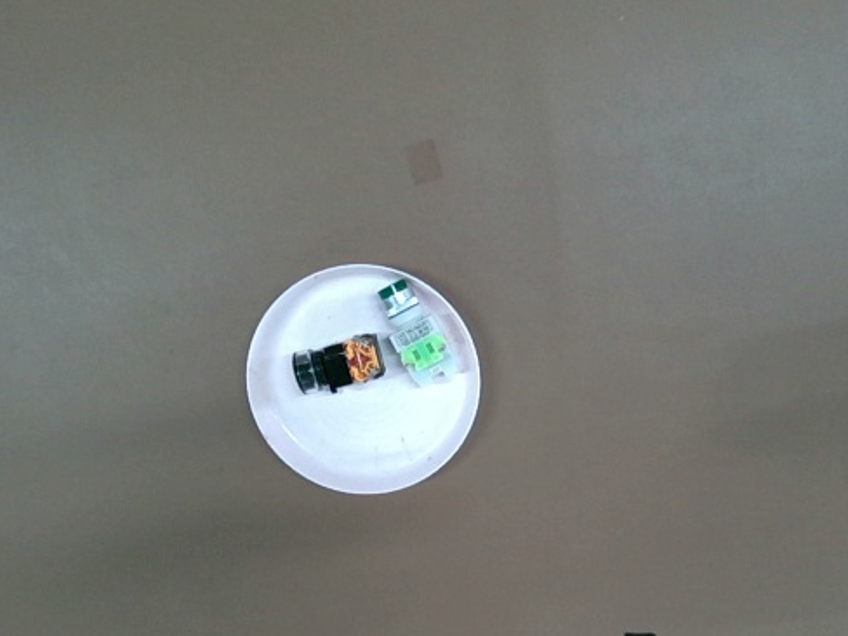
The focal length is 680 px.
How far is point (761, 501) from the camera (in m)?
0.571
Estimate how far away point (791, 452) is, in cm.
56.3
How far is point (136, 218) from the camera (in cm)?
52.3
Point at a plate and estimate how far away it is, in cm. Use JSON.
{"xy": [379, 437], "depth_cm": 55.4}
